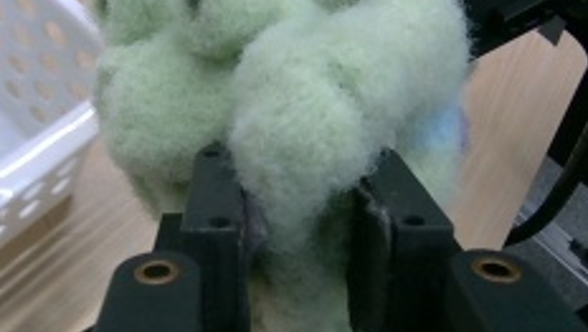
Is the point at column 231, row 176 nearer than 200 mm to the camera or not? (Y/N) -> Y
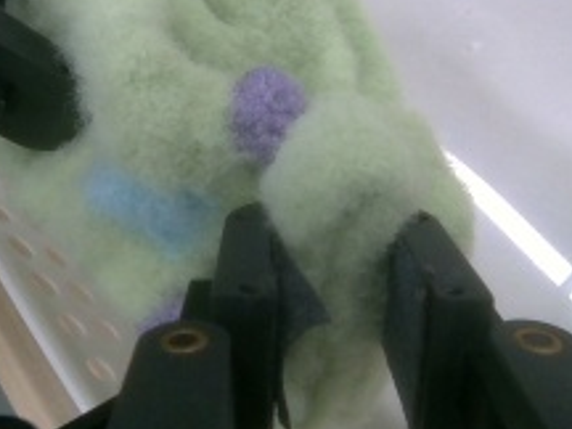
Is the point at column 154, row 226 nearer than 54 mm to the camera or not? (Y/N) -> N
